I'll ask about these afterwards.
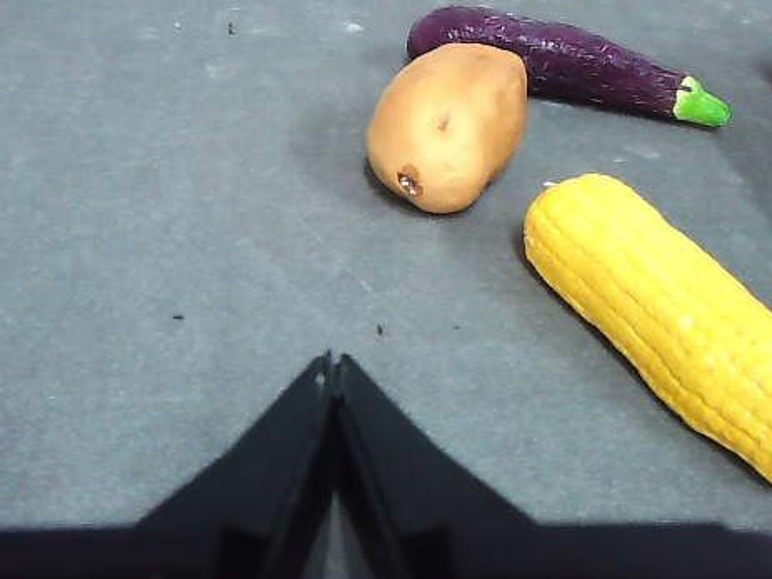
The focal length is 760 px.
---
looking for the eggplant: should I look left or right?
Right
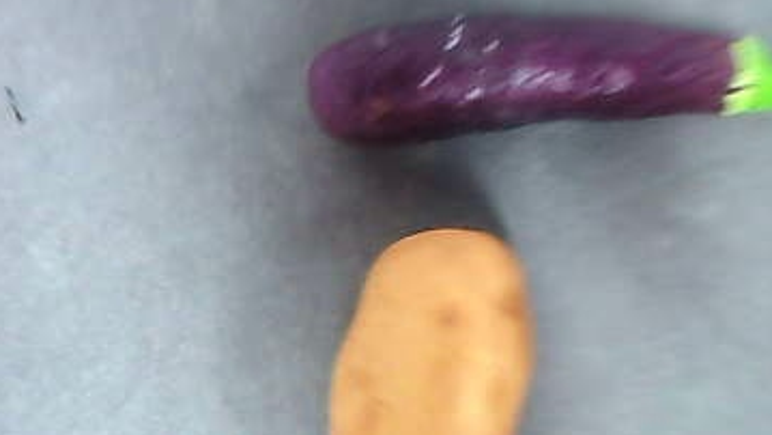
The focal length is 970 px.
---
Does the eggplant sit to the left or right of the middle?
Right
